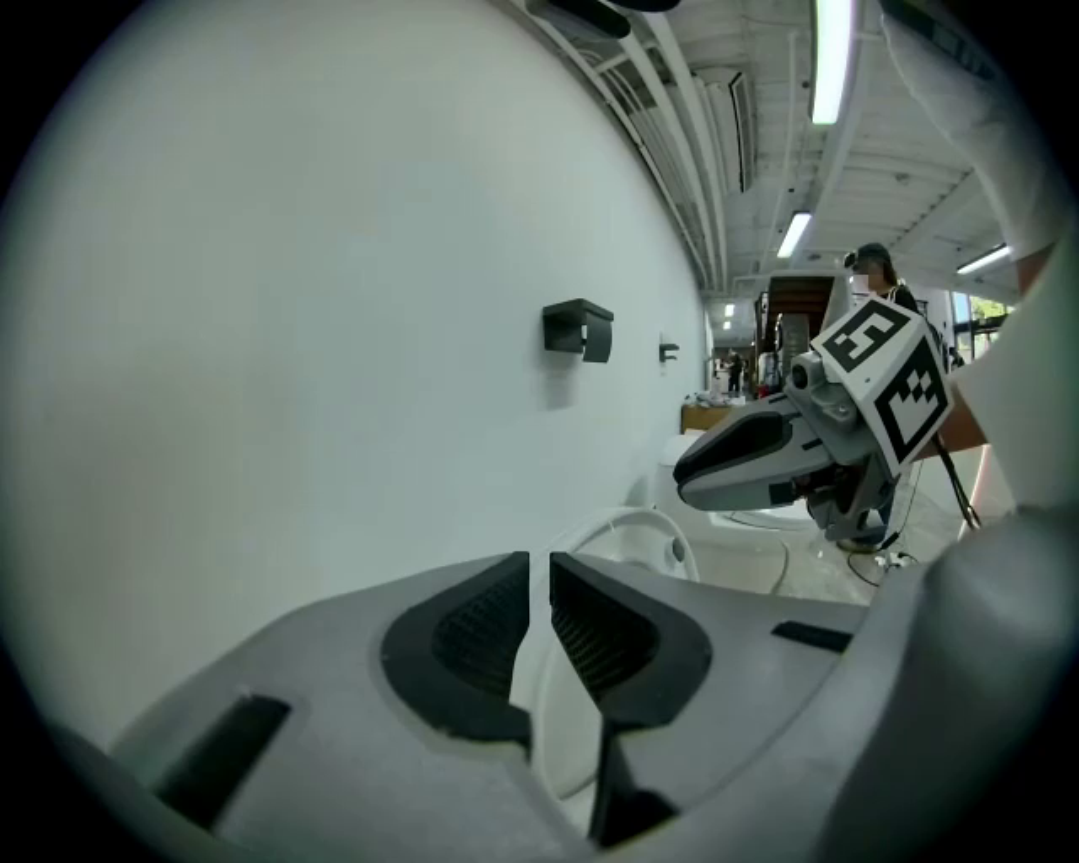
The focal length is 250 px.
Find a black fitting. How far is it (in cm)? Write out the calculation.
Position in the image: (580, 331)
Endpoints: (574, 353), (579, 298)
Span in the image = √((579 - 574)² + (353 - 298)²) = 55 px
Actual span ≈ 11.9 cm
Distance from the camera = focal length · actual span / span in the image = 250 · 11.9 / 55 = 54.1 cm
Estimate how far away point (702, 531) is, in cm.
88.1
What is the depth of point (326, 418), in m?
0.261
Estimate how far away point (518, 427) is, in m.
0.531
